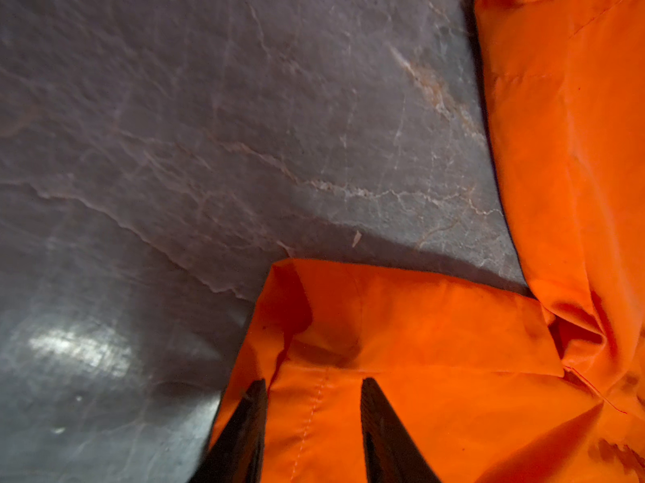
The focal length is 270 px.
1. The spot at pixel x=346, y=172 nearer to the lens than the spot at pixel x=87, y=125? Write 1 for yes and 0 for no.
0
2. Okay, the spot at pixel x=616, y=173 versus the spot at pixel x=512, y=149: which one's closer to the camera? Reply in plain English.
Closer: the spot at pixel x=512, y=149
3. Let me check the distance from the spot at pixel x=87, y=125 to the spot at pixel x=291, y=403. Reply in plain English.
About 10.6 cm, straight-line.
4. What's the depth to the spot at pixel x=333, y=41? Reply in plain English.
That's 9.1 cm.
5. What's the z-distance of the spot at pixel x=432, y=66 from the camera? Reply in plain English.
About 11.0 cm from the camera.
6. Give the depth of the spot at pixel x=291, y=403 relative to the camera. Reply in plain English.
10.5 cm from the camera.
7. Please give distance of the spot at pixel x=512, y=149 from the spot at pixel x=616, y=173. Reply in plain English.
About 7.8 cm, straight-line.
